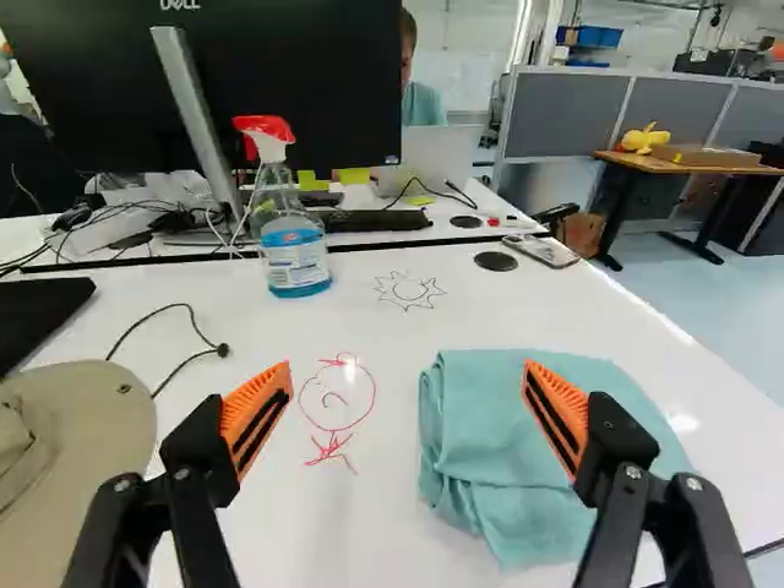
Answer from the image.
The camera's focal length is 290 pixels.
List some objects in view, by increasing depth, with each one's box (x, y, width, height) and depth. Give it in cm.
teal cloth: [419, 349, 272, 219], 25.1 cm
spray bottle: [233, 115, 99, 183], 45.3 cm
black computer monitor: [0, 0, 401, 172], 58.3 cm
smartphone: [502, 234, 79, 36], 62.0 cm
yellow sticky note: [298, 170, 32, 21], 73.7 cm
yellow sticky note: [338, 168, 32, 18], 78.0 cm
silver laptop: [371, 125, 113, 72], 88.3 cm
teal cloth: [402, 81, 45, 45], 109.7 cm
cardboard box: [650, 145, 112, 23], 161.4 cm
yellow plush toy: [621, 121, 49, 33], 181.1 cm
blue plastic bin: [577, 26, 26, 21], 384.4 cm
blue plastic bin: [600, 27, 24, 21], 386.0 cm

